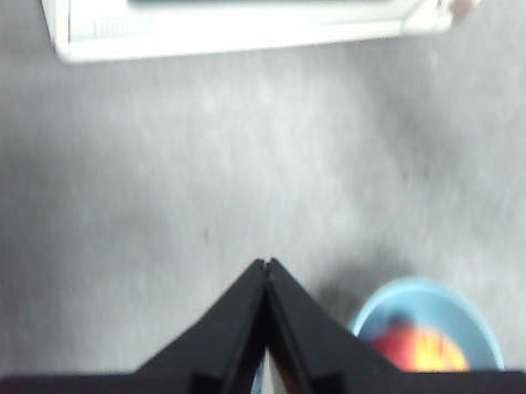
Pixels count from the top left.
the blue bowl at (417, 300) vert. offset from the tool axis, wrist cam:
143 millimetres down
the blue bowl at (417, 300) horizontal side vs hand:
right
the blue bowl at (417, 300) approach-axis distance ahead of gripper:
205 millimetres
